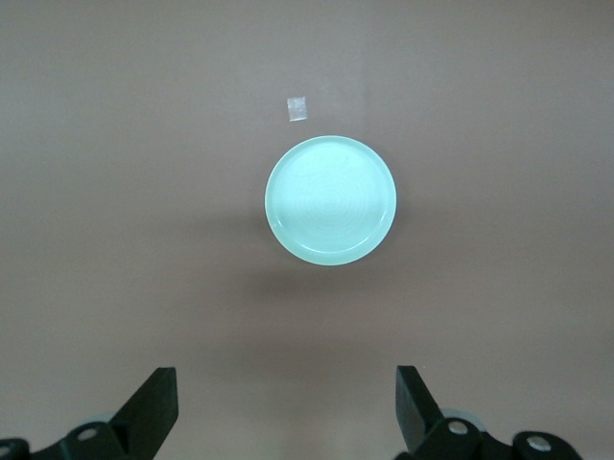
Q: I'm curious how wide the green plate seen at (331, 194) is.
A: ~18.4 centimeters.
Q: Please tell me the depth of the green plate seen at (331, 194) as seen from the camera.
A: ~53.4 centimeters.
